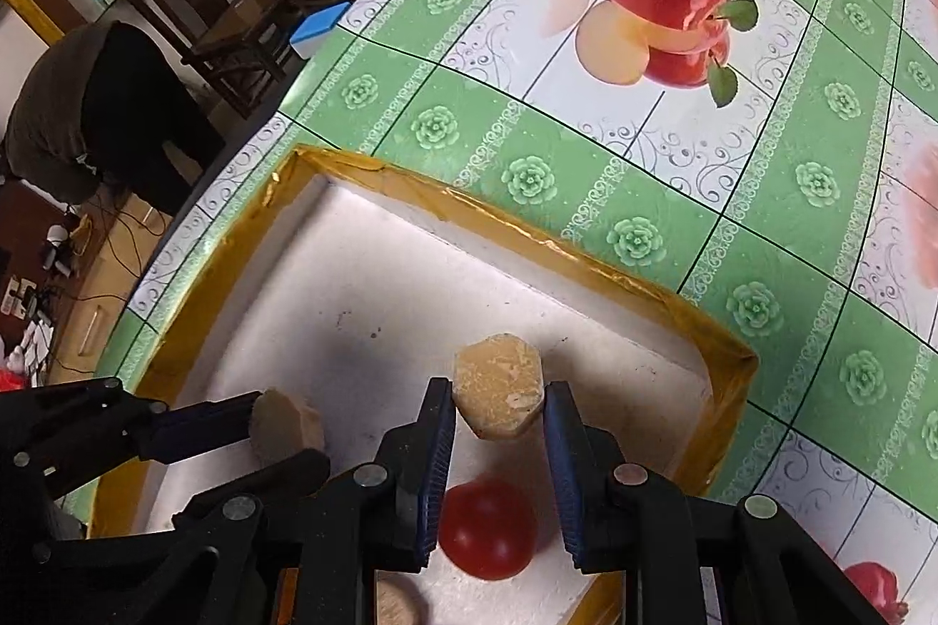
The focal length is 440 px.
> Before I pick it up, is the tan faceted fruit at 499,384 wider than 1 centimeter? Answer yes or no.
Yes
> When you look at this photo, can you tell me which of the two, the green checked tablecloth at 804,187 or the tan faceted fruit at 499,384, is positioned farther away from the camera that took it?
The green checked tablecloth
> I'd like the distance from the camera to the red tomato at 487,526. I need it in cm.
Approx. 10.7 centimeters
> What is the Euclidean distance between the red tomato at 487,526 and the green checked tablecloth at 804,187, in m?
Approx. 0.171 meters
